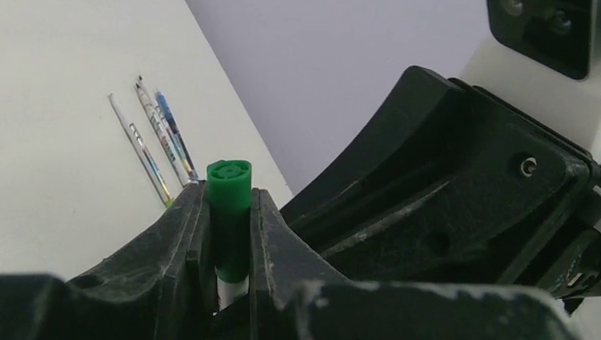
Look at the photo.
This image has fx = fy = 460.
Along the camera's viewing axis, the spot at 544,53 is 6 inches out.
In the comparison between the spot at 129,109 and the spot at 267,256, the closer to the camera is the spot at 267,256.
Seen from the camera, the spot at 195,88 lies at a depth of 25 inches.
